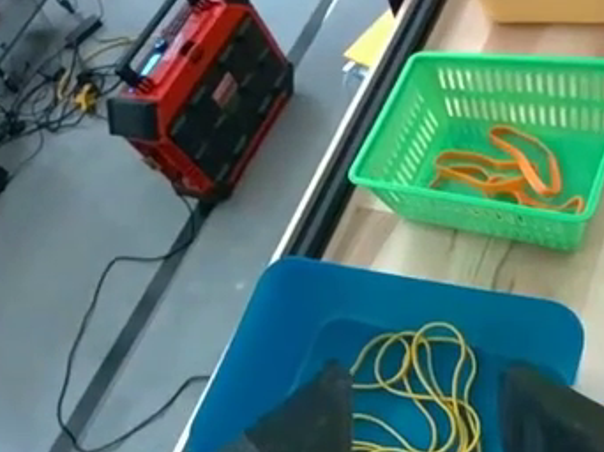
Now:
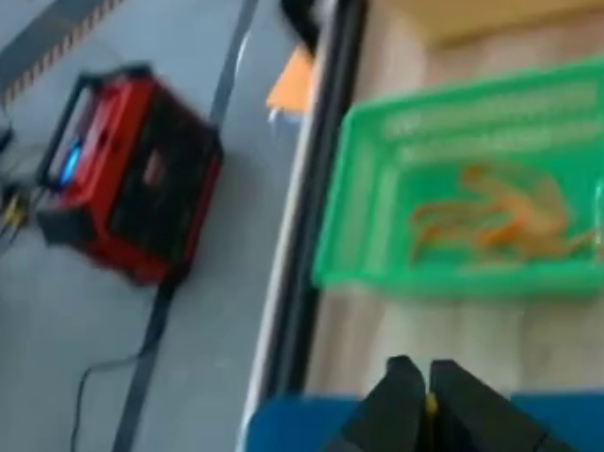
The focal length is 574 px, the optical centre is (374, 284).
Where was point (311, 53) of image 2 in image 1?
[396, 9]
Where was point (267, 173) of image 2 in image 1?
[328, 122]
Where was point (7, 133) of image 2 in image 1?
[97, 21]
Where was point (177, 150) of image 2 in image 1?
[250, 78]
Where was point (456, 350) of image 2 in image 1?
[443, 269]
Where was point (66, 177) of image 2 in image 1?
[143, 74]
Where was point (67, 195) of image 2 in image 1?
[140, 91]
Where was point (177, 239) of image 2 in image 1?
[228, 160]
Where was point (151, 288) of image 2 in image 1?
[191, 200]
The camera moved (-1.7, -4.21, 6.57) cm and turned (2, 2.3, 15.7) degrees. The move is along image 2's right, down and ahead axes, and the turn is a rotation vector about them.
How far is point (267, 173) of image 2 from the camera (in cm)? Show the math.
In image 1: (328, 122)
Lens distortion: small
Without the rotation = (328, 122) rotated by (-2, -2.3, -15.7) degrees = (266, 164)
Parallax in y = 164 − 173 = -9 px, too small to triangulate
Depth by eye ≈ 166.1 cm
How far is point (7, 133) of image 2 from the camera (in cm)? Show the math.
In image 1: (97, 21)
Lens distortion: small
Without the rotation = (97, 21) rotated by (-2, -2.3, -15.7) degrees = (13, 127)
Parallax in x = 13 − 7 = 6 px, too small to triangulate
Depth by eye ≈ 251.9 cm
